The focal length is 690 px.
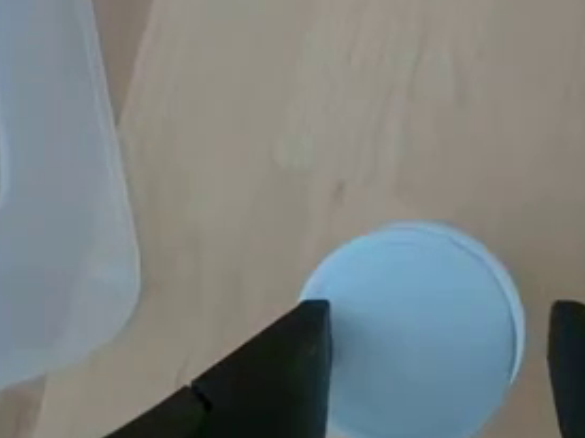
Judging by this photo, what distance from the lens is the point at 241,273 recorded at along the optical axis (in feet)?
0.624

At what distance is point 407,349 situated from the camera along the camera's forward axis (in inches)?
4.63

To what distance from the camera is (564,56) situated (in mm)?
172

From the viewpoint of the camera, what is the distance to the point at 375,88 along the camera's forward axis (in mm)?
184

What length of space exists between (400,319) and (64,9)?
149 millimetres

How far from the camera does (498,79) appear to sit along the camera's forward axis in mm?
176

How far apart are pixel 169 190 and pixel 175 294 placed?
29 mm

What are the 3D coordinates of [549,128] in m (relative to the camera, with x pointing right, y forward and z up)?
(0.066, 0.171, 0.023)

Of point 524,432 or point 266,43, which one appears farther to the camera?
point 266,43

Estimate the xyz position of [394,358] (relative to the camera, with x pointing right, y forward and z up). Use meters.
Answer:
(0.018, 0.118, -0.024)

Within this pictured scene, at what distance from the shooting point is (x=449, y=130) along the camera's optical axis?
0.178 metres

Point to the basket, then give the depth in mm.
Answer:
(64, 192), 205 mm

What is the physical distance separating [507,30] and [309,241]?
0.076 m

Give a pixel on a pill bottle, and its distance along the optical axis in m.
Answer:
[411, 349], 0.117 m

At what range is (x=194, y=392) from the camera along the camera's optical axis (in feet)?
0.248

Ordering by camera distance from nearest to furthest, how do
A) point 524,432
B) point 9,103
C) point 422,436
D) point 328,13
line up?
point 422,436, point 524,432, point 328,13, point 9,103

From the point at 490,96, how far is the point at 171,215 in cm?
9.3

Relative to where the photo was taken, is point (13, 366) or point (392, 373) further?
point (13, 366)

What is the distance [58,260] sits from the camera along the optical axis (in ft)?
0.670
